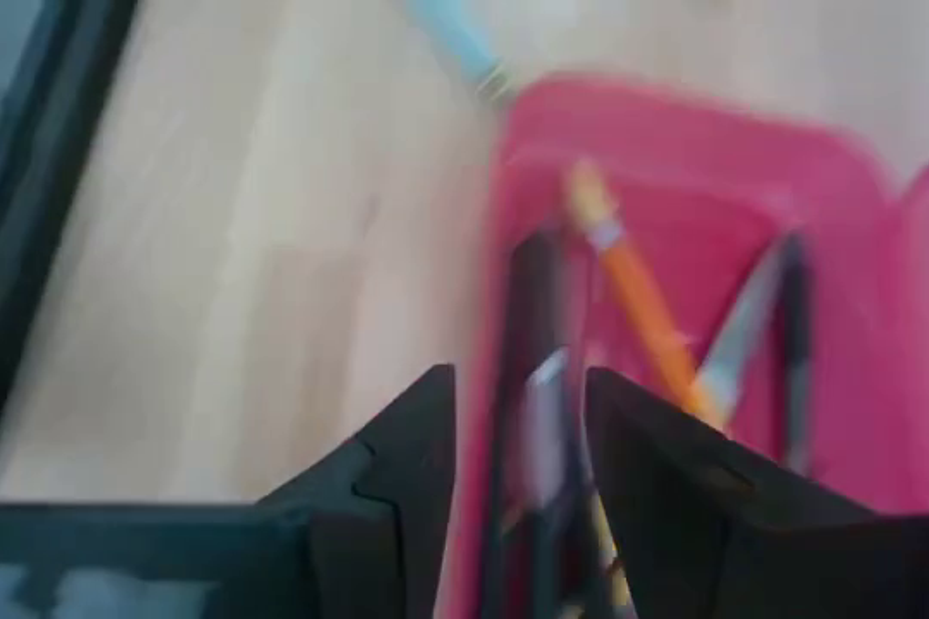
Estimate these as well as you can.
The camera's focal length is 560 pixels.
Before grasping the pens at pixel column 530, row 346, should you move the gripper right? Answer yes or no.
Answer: Yes.
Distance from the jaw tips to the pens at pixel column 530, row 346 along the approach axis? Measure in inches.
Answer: 2.4 inches.
